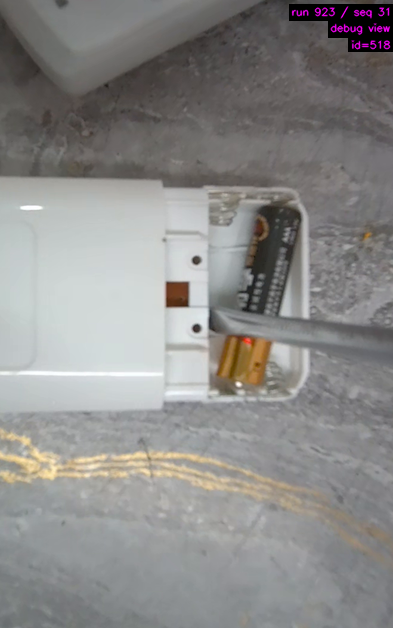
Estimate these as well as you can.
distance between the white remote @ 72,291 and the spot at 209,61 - 3.0 in.
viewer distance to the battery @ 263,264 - 3.8 in.
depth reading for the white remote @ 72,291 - 3.2 in.
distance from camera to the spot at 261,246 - 3.8 in.
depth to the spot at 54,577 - 4.1 in.
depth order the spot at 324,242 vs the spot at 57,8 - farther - The spot at 324,242.
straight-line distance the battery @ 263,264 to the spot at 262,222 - 0.4 in.
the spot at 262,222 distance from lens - 3.8 in.
